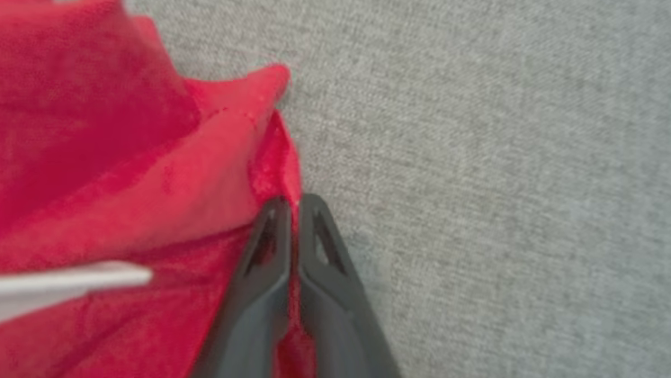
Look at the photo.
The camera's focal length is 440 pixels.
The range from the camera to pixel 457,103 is 10.9 centimetres.
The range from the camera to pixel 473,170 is 10.8 centimetres.
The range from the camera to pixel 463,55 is 11.1 centimetres.
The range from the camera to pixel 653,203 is 11.4 centimetres.
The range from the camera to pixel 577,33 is 11.7 centimetres.
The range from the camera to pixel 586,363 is 10.7 centimetres.
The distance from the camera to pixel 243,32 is 10.3 centimetres.
